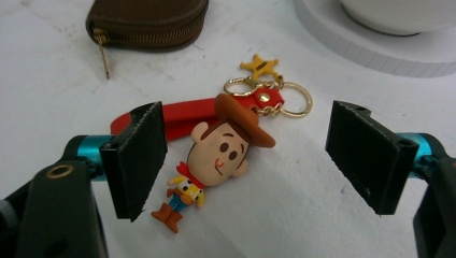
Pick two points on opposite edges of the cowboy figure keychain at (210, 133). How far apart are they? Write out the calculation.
Physical span ≈ 5.5 cm
Edge pixels: (183, 102), (244, 170)
Span in pixels = √((244 - 183)² + (170 - 102)²) = 91 px
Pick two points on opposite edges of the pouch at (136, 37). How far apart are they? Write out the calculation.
Physical span ≈ 7.9 cm
Edge pixels: (90, 37), (197, 37)
Span in pixels = 197 - 90 = 107 px
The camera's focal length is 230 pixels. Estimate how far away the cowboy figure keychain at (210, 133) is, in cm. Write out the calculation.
Depth = focal length · physical span / span in pixels = 230 · 5.5 / 91 = 13.9 cm
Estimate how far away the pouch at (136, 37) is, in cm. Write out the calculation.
Depth = focal length · physical span / span in pixels = 230 · 7.9 / 107 = 17.0 cm
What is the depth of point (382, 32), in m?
0.192
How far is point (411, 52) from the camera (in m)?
0.182
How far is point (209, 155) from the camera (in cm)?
11.4
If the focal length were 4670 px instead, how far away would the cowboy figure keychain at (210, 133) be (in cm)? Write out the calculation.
Depth = focal length · physical span / span in pixels = 4670 · 5.5 / 91 = 282.3 cm
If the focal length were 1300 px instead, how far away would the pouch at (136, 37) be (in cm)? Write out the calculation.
Depth = focal length · physical span / span in pixels = 1300 · 7.9 / 107 = 96.0 cm
